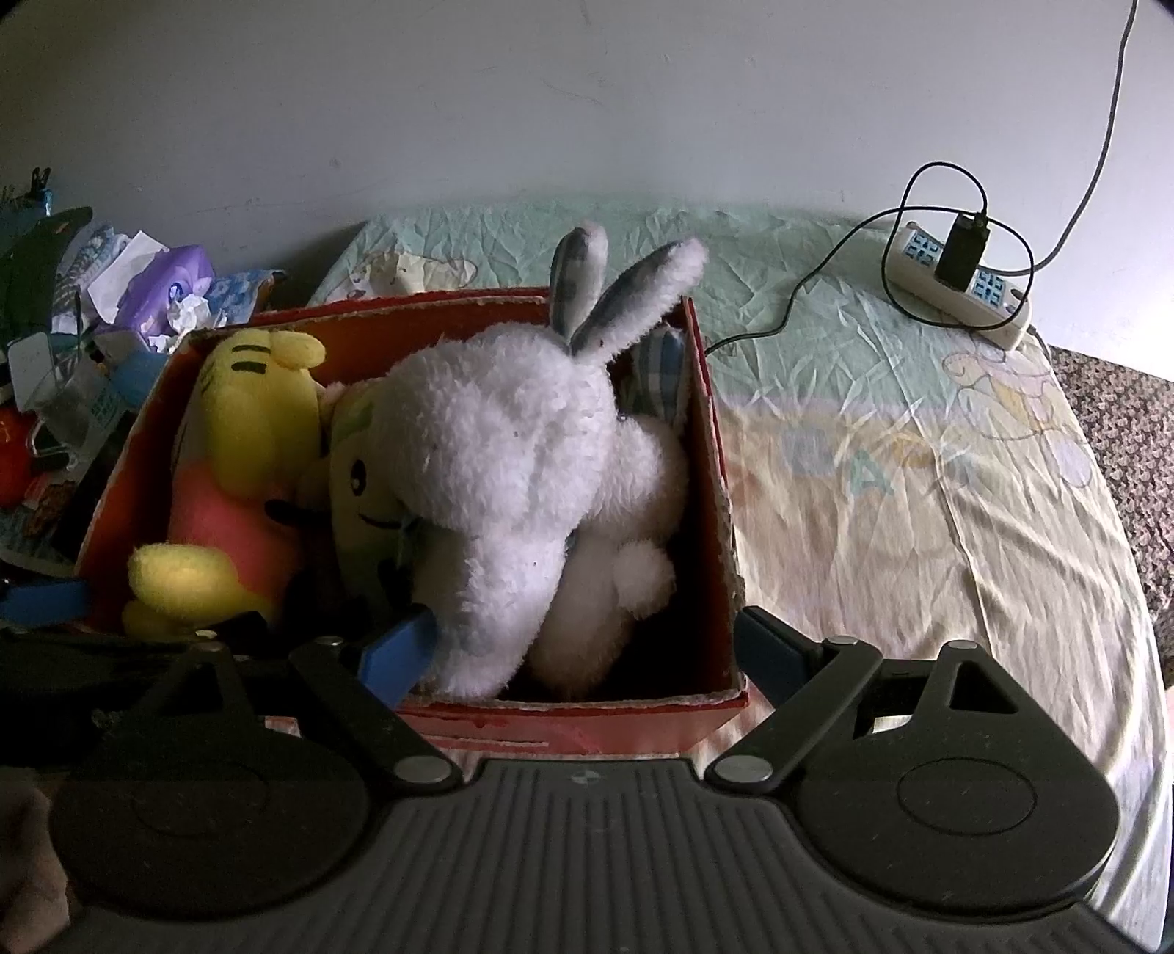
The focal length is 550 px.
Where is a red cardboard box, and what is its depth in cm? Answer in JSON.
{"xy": [658, 717], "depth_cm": 14.7}
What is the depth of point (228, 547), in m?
0.175
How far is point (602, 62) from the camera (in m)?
0.407
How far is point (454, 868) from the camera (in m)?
0.042
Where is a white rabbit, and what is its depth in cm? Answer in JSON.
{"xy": [495, 428], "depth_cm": 13.5}
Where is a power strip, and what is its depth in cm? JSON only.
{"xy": [988, 303], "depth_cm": 39.7}
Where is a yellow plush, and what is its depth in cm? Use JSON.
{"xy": [250, 432], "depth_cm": 18.8}
